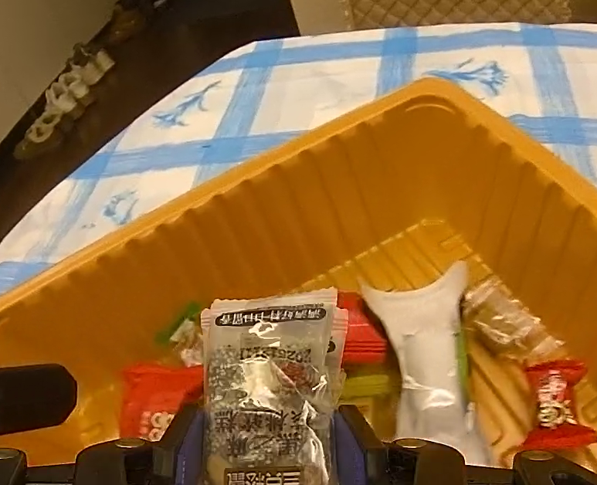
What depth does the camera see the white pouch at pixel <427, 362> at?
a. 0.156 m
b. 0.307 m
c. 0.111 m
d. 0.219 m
d.
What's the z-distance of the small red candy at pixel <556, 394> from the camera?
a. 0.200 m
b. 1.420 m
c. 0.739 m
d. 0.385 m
a.
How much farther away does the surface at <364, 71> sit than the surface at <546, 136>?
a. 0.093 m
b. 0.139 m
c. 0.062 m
a.
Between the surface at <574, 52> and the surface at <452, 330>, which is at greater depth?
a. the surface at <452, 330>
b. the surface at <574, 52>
b.
